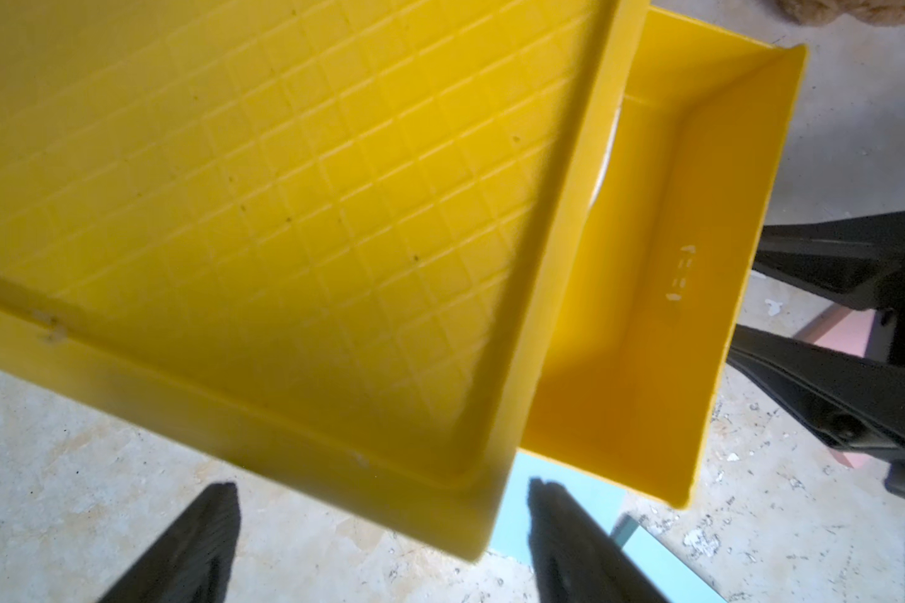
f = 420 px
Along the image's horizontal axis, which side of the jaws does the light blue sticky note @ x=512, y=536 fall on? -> Right
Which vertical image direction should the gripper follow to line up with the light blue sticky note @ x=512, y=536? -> Down
